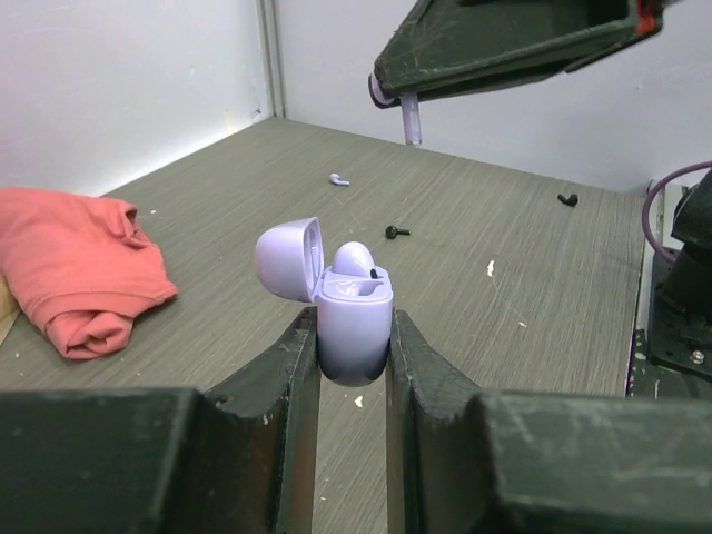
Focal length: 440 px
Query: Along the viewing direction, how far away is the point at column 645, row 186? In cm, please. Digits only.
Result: 68
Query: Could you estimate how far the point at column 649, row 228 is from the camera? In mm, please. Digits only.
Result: 540
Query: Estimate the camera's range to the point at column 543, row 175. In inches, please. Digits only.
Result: 29
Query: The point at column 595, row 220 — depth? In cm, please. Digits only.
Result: 58
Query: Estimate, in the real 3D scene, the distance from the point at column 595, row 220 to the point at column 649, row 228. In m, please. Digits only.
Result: 0.06
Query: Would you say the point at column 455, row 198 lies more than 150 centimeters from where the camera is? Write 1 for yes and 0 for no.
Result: 0
